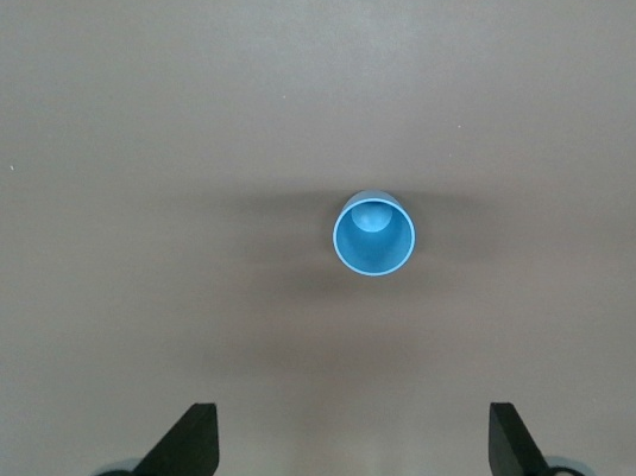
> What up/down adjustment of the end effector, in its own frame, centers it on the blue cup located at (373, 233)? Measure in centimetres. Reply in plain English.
In the gripper's own frame, the vertical correction needed to align with the blue cup located at (373, 233) is 3.5 cm up.
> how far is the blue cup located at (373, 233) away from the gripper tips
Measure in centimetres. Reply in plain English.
Distance from the claw tips to the blue cup located at (373, 233) is estimated at 39.1 cm.
